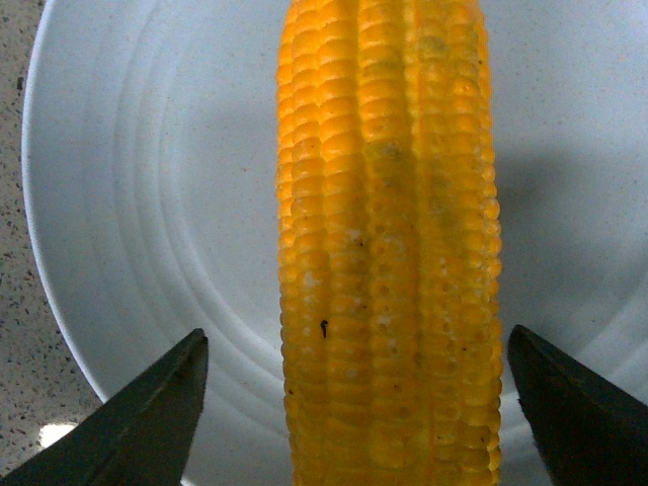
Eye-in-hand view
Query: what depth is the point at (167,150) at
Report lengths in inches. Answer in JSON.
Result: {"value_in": 5.4}
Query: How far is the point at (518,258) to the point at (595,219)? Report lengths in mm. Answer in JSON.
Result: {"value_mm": 23}
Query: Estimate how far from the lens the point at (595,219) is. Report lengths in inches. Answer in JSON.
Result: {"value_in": 4.5}
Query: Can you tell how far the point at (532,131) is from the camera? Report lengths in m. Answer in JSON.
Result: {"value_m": 0.116}
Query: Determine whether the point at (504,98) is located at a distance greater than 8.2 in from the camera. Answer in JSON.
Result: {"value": false}
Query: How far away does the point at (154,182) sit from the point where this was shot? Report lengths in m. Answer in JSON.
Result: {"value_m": 0.138}
